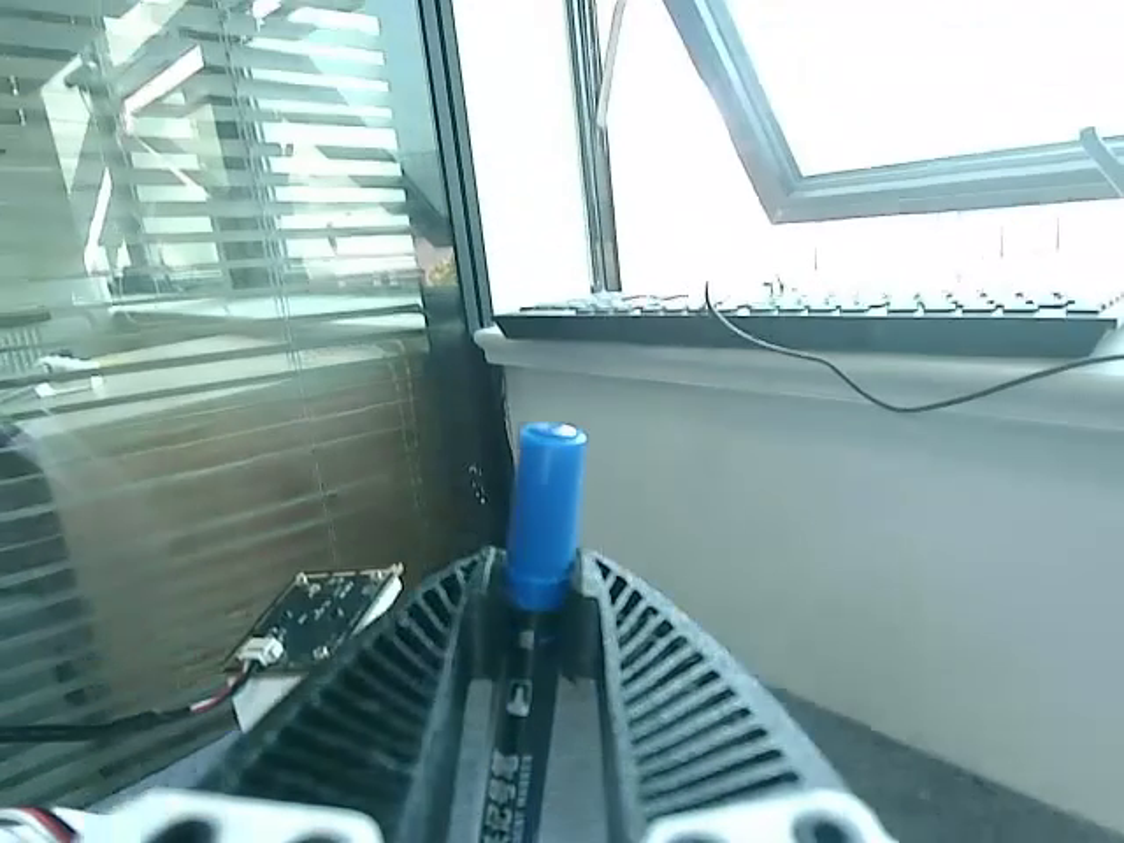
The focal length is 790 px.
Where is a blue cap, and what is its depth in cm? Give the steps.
Location: (552, 448)
Endpoints: (535, 609), (554, 424)
Apparent size = √((554 - 535)² + (609 - 424)²) = 186 px
Physical size ≈ 3.0 cm
Distance from the camera = focal length × physical size / apparent size = 790 × 3.0 / 186 = 12.7 cm
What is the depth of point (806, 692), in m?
0.605
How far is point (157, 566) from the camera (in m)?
0.672
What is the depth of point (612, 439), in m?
0.702
